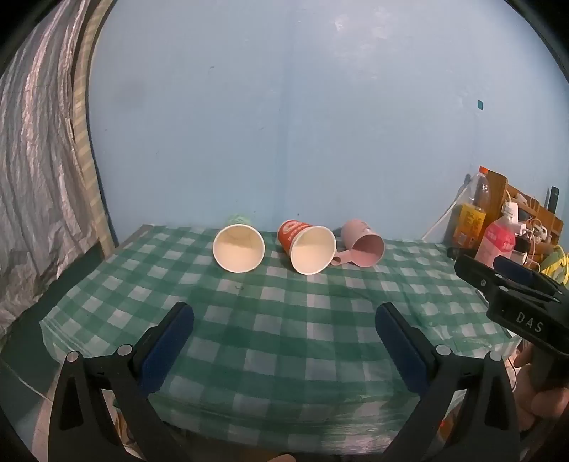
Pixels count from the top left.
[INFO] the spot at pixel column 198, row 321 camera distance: 0.266 m.
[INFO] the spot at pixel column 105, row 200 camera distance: 0.480 m.
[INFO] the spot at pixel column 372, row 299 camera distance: 0.333 m.
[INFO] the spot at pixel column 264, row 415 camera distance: 0.163 m.
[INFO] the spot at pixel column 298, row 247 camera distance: 0.416 m.
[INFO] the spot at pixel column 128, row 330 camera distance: 0.224 m.
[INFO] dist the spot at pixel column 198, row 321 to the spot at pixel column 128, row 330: 0.105 m.
